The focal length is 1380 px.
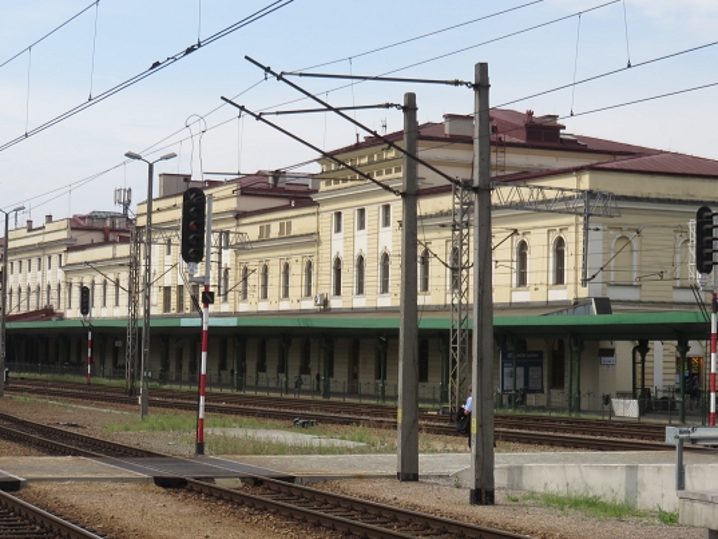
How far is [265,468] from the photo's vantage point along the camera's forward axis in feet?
76.3

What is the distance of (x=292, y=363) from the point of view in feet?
229

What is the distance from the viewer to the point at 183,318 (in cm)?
6572

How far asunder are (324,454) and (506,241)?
95.4 ft

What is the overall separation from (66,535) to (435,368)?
45069 millimetres

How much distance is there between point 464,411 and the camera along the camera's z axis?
96.9 feet

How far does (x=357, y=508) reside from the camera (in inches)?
691

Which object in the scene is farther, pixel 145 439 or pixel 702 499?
pixel 145 439

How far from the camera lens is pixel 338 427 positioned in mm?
38110

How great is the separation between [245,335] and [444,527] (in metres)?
53.2

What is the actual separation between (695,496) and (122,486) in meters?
10.6

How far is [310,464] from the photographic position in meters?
24.8

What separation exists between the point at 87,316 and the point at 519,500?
59362 mm

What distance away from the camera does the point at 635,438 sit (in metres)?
34.6

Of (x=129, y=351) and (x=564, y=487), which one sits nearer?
(x=564, y=487)

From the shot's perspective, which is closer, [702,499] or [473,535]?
[702,499]

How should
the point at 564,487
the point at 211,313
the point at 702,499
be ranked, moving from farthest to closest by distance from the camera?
the point at 211,313, the point at 564,487, the point at 702,499

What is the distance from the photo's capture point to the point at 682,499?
12.5 m

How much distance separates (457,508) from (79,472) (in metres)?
7.05

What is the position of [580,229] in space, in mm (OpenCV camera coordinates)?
(8270, -1495, 51319)

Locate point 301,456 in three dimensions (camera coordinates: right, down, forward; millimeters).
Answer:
(-1114, 3627, 26718)

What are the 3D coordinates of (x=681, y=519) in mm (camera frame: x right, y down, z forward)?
(2980, 2312, 12743)

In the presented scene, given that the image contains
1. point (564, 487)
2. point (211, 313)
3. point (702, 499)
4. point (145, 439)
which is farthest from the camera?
point (211, 313)
